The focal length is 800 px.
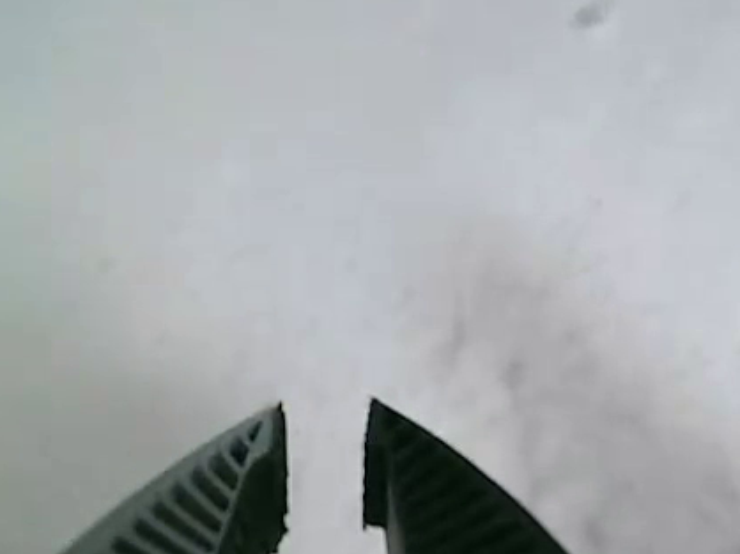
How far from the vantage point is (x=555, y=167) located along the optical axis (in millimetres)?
303

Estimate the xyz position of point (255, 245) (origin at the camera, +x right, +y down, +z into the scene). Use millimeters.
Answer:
(-40, -11, 278)

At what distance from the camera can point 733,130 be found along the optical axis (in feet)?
1.034

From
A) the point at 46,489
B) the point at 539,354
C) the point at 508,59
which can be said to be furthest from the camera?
the point at 508,59

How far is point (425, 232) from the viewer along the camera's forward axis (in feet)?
0.925

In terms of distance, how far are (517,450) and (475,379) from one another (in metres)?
0.025

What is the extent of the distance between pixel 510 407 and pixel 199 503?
0.154 m

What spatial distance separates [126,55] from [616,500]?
260 mm

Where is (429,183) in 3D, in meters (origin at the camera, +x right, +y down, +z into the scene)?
(0.022, -0.035, 0.297)

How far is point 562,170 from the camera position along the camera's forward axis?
301 mm

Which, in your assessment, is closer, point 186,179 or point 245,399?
point 245,399

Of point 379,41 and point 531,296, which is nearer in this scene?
point 531,296

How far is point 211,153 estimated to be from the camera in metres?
0.305

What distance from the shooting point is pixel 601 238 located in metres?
0.281

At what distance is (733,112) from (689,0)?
0.245 ft

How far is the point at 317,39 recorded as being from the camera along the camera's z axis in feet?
1.142

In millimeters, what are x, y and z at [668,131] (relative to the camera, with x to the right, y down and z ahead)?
(115, -56, 314)

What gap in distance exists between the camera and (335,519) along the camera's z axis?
220 mm

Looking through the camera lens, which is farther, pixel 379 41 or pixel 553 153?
pixel 379 41

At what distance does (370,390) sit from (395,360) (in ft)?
0.044

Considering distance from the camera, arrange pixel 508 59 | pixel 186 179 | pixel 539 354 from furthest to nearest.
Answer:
pixel 508 59, pixel 186 179, pixel 539 354

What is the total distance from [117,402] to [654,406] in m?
0.161

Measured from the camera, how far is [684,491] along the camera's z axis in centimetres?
22.7
